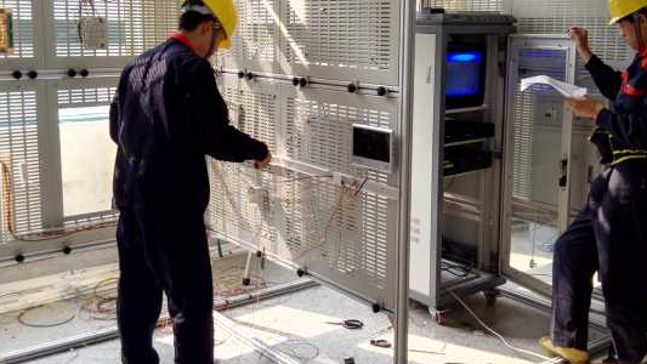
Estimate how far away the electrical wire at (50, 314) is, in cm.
399.8
